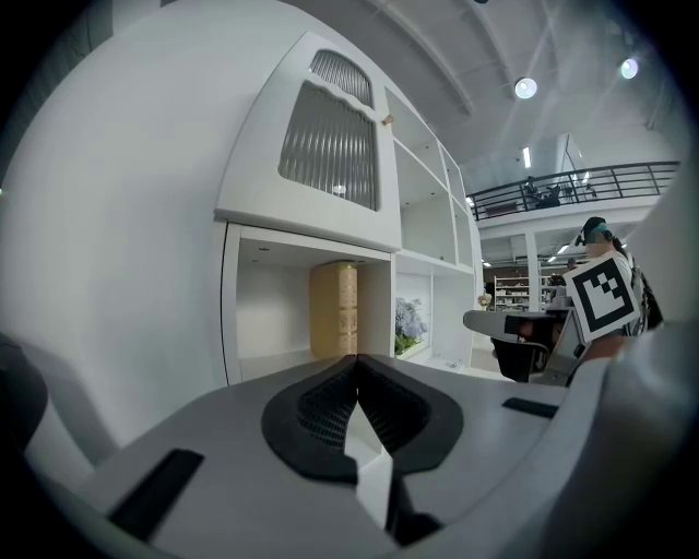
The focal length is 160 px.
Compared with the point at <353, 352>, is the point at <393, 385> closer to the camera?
yep
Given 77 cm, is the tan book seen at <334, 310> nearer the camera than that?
yep
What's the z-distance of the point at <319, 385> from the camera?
about 7.1 cm
